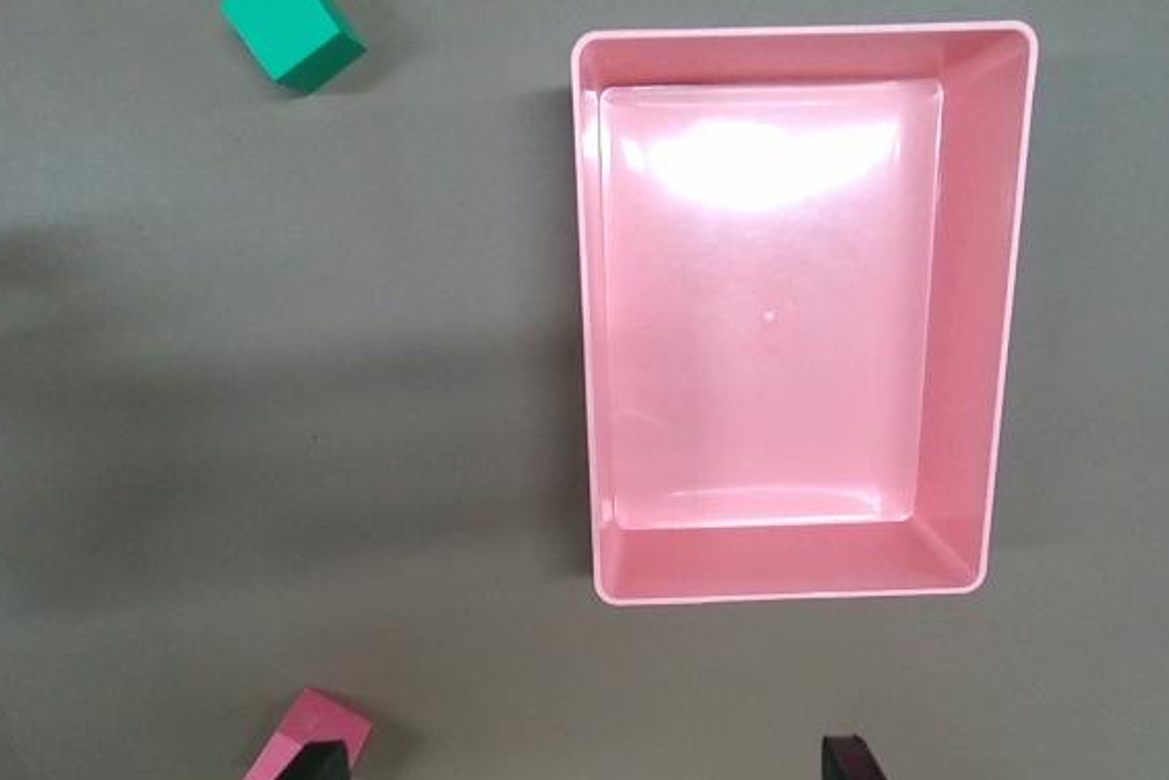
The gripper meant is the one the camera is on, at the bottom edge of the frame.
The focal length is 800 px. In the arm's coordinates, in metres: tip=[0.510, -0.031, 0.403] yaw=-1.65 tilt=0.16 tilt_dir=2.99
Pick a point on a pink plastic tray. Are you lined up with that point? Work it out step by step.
Pink plastic tray: pixel (803, 191)
Where the gripper would land: (624, 386)
Offset right in the picture: about 0.119 m
Offset up in the picture: about 0.128 m
Picture right, in the arm's axes = (cos(yaw), sin(yaw)) = (cos(-1.65), sin(-1.65)) = (-0.079, -0.997)
Picture up, in the arm's axes = (-sin(yaw), cos(yaw)) = (0.997, -0.079)
Move = offset right * picture right + offset up * picture up = 0.119 * (-0.079, -0.997) + 0.128 * (0.997, -0.079) = (0.118, -0.129) m
Target = tip + move = (0.510, -0.031) + (0.118, -0.129) = (0.628, -0.160) m
Length of the move = sqrt(0.118^2 + (-0.129)^2) = 0.175 m
Lined up (within 0.02 m)? 0.175 >= 0.02, so no
